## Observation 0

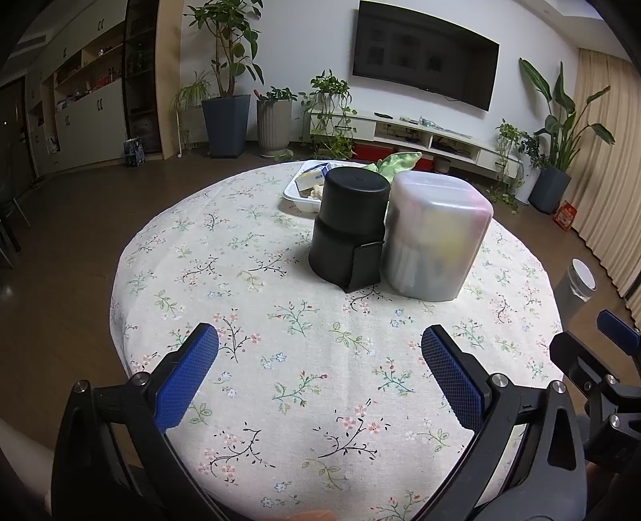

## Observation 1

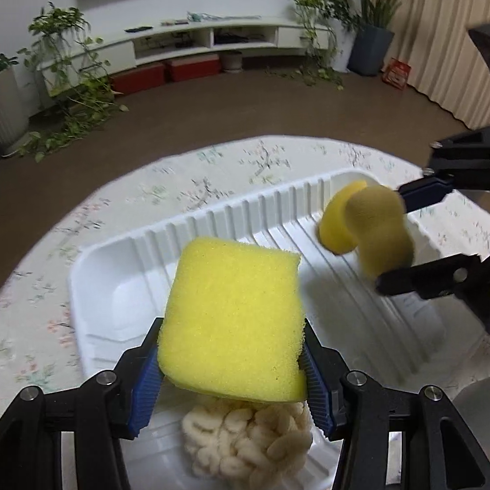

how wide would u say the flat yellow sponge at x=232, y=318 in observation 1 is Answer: I'd estimate 52 millimeters.
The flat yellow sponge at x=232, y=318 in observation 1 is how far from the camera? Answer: 98 millimeters, roughly.
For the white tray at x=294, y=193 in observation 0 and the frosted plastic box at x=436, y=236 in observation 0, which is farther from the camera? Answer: the white tray
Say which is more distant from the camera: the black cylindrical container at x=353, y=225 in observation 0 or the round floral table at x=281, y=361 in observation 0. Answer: My answer is the black cylindrical container.
